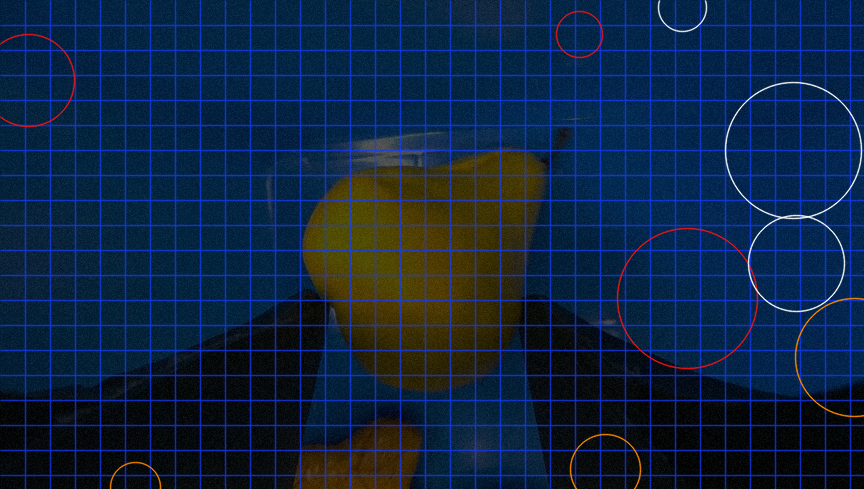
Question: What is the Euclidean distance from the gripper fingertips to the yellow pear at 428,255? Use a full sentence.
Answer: The Euclidean distance from the gripper fingertips to the yellow pear at 428,255 is 1.6 inches.

